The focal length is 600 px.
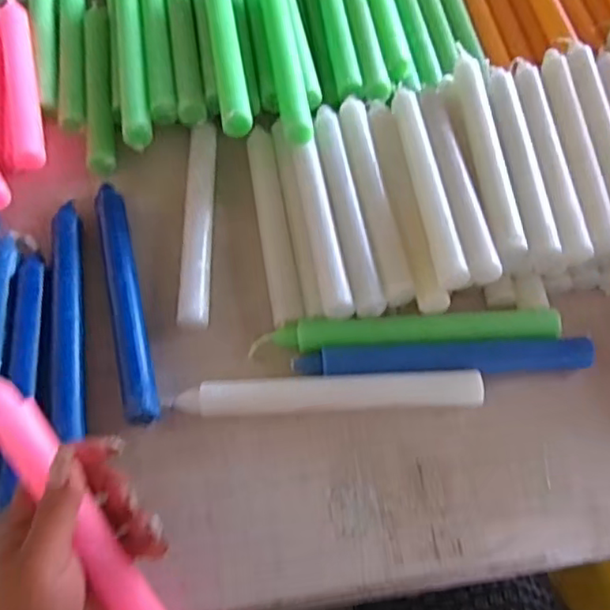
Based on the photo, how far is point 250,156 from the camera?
0.52 m

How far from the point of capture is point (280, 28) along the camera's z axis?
53.4 centimetres

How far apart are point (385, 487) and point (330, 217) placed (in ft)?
0.66

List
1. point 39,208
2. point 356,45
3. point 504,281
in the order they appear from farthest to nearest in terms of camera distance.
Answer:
point 356,45
point 39,208
point 504,281

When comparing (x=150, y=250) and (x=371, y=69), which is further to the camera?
(x=371, y=69)

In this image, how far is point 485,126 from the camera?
1.583 feet

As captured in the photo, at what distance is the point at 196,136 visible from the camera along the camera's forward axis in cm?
52.3

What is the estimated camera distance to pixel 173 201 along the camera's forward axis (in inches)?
19.56

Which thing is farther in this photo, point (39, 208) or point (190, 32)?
point (190, 32)

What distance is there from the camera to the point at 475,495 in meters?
0.38

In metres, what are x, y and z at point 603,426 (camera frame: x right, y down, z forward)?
(0.205, 0.084, 0.401)

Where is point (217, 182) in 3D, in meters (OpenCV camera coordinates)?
(-0.072, -0.101, 0.515)

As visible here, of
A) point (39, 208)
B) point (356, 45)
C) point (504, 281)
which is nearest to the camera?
point (504, 281)

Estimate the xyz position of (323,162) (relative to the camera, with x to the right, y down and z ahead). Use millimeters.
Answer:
(16, -112, 486)

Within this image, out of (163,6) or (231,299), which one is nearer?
(231,299)

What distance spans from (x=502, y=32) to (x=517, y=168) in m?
0.21

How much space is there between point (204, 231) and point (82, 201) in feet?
0.35

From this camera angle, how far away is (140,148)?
51.1cm

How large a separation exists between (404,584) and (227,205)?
31.8cm

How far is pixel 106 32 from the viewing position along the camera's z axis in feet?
1.95

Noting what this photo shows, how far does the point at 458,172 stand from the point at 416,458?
21.7 cm

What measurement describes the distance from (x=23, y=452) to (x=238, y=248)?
0.22m

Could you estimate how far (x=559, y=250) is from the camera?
413mm
